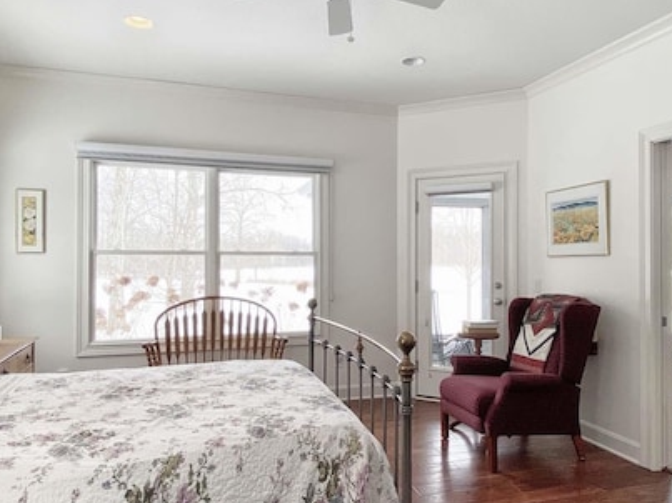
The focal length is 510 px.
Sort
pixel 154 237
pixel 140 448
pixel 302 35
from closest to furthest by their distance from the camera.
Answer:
pixel 140 448 → pixel 302 35 → pixel 154 237

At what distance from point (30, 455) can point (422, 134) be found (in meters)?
4.22

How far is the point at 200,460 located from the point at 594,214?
11.1ft

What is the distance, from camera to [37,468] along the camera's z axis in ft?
3.87

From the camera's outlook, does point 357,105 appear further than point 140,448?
Yes

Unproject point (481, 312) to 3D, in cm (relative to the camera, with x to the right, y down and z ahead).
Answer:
(131, 57, 476)

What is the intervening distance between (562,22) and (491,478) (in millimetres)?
2784

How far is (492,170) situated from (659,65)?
4.67 feet

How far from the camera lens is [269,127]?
4.48 metres

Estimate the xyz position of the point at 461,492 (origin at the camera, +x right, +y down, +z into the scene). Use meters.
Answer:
(0.69, 1.34, 2.82)

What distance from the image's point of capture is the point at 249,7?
9.84 feet

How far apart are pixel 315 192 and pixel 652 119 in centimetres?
247

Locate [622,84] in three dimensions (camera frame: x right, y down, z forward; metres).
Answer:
(1.88, -1.10, 3.64)

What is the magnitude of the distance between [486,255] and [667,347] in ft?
5.49

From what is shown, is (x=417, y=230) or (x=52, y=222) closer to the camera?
(x=52, y=222)

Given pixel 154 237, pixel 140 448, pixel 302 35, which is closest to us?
pixel 140 448

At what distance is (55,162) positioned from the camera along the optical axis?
3844mm

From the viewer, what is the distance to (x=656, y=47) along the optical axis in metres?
3.43

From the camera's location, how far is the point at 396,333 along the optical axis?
472 centimetres

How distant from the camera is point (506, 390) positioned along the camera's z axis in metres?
3.14

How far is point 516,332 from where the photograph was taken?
394cm

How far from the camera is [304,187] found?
462 centimetres

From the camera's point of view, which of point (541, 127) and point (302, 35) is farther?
point (541, 127)
